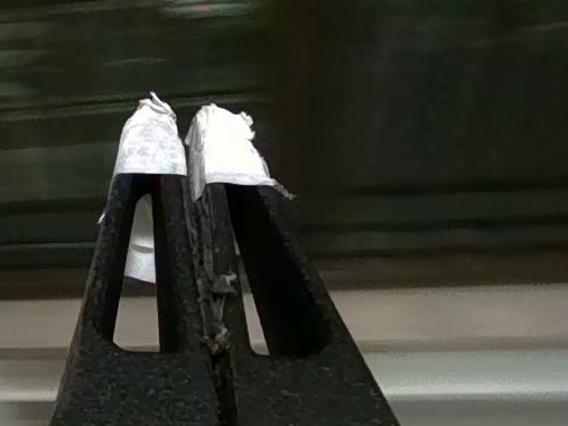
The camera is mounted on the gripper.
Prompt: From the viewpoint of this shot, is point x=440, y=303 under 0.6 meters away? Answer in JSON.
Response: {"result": false}

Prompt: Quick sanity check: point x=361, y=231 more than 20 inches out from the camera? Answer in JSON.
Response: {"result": true}

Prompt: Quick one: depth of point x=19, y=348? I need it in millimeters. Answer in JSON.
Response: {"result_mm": 1099}

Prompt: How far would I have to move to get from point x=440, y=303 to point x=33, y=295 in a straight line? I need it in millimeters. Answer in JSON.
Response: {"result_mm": 633}

